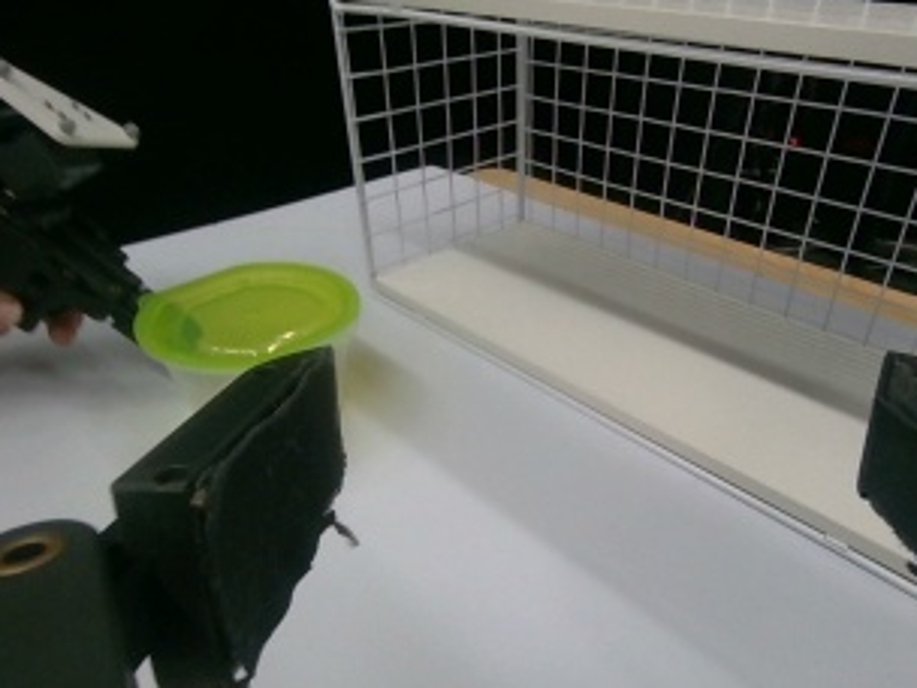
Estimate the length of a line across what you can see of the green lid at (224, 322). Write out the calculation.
True size ≈ 10.6 cm
Edges: (143, 348), (347, 283)
Apparent size = √((347 − 143)² + (348 − 283)²) = 214 px
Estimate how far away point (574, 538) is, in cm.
28.7
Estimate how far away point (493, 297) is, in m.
0.444
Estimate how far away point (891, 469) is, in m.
0.087
